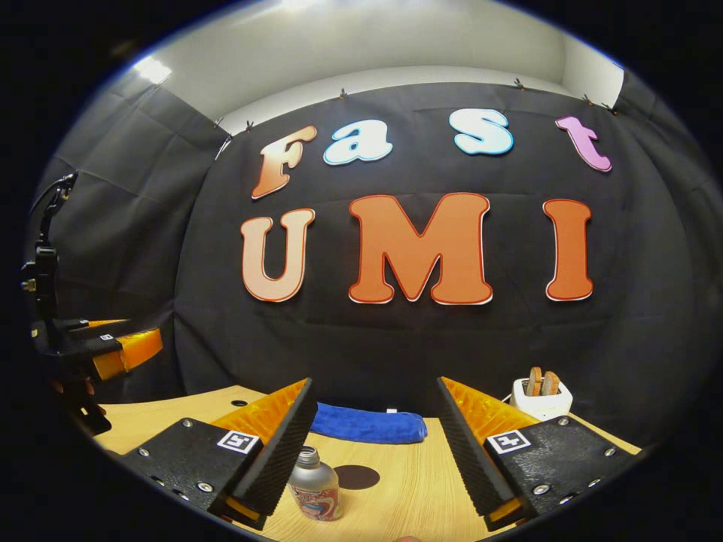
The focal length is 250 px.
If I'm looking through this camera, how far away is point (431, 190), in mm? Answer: roughly 527 mm
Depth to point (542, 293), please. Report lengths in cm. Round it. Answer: roughly 41 cm
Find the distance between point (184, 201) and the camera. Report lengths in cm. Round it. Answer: roughly 71 cm
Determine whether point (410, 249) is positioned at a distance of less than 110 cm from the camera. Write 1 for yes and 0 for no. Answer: 1
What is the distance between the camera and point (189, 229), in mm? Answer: roughly 733 mm
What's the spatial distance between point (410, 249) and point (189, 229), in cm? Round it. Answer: roughly 81 cm
